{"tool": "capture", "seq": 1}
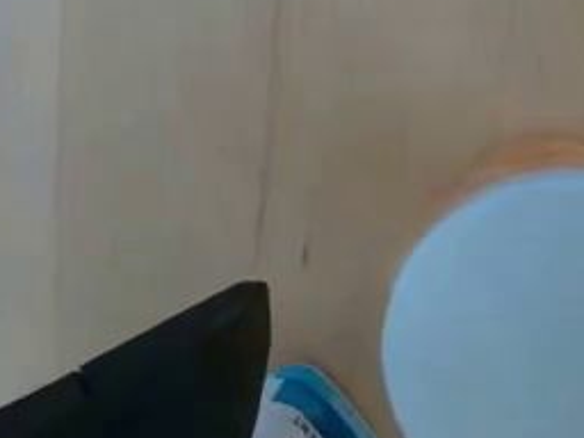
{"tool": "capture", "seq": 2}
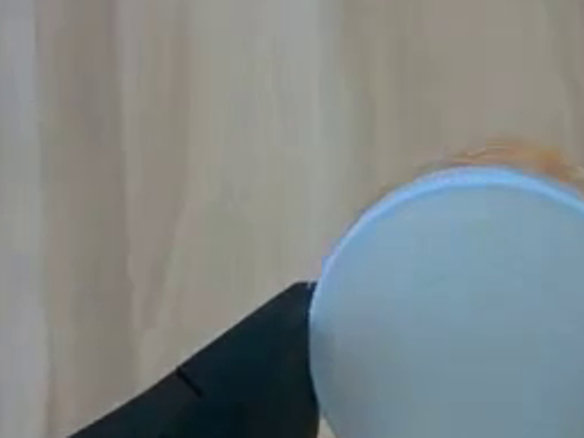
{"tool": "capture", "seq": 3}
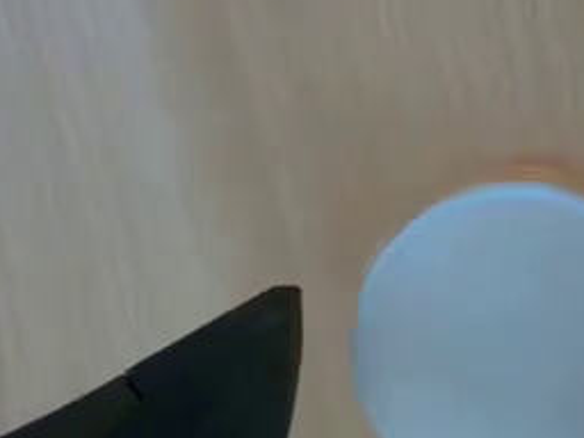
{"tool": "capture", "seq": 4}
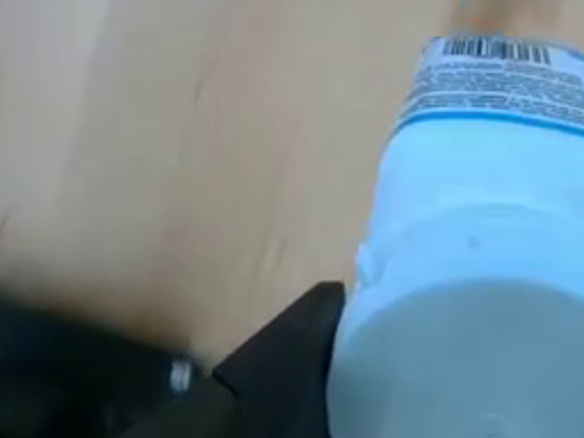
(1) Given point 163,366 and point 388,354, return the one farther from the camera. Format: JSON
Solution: {"value": "point 163,366"}
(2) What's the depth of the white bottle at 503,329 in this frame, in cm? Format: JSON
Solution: {"value_cm": 7.6}
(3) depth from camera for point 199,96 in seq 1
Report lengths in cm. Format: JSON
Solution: {"value_cm": 16.1}
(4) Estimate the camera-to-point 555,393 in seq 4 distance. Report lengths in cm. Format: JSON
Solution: {"value_cm": 7.6}
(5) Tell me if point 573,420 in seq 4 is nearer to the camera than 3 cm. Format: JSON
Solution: {"value": false}
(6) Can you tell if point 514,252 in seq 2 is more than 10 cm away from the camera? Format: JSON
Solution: {"value": false}
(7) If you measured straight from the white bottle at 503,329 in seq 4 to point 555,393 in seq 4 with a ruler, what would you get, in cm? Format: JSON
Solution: {"value_cm": 0.9}
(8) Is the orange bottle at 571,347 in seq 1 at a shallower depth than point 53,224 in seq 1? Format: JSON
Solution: {"value": true}
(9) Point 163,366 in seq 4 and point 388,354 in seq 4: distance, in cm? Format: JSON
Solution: {"value_cm": 27.0}
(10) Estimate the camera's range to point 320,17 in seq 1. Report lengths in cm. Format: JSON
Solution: {"value_cm": 14.9}
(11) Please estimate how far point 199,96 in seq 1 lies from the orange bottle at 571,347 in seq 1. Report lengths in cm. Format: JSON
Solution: {"value_cm": 10.2}
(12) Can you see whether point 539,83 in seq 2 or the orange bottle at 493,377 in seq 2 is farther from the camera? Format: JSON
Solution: {"value": "point 539,83 in seq 2"}
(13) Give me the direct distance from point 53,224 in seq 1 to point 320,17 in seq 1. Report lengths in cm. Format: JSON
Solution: {"value_cm": 7.8}
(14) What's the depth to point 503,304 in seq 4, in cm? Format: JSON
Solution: {"value_cm": 7.5}
